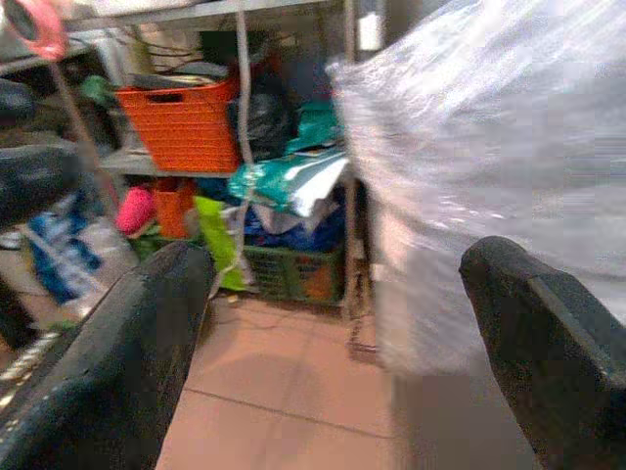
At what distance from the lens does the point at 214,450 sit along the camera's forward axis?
862 millimetres

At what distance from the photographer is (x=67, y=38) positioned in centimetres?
88.3

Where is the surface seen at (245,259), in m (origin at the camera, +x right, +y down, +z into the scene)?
(-0.180, 0.080, 1.072)

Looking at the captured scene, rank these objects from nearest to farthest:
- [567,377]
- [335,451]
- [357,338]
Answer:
[567,377] → [335,451] → [357,338]

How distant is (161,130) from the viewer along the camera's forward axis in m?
0.916

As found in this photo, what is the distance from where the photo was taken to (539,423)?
72mm

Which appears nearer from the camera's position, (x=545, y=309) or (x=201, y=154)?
(x=545, y=309)

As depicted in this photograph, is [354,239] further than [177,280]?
Yes

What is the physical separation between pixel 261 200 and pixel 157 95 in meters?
0.328

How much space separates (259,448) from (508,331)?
911 millimetres

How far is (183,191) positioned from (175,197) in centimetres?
2.5

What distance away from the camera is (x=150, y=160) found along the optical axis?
1057 millimetres

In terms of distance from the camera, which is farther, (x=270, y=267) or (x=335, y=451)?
(x=270, y=267)

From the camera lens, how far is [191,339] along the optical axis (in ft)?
0.287

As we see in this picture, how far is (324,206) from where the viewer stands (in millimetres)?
867

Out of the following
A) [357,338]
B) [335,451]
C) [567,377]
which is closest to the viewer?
[567,377]

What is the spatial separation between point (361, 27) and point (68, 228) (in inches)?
36.65

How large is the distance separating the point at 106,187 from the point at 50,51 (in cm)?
36.5

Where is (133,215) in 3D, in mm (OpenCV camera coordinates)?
(-488, -39, 1080)

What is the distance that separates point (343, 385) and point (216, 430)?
306 mm

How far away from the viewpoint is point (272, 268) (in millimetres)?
1046

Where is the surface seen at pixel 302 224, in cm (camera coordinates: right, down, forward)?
(-2.6, -1.5, 102.0)

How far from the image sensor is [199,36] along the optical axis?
1002 mm
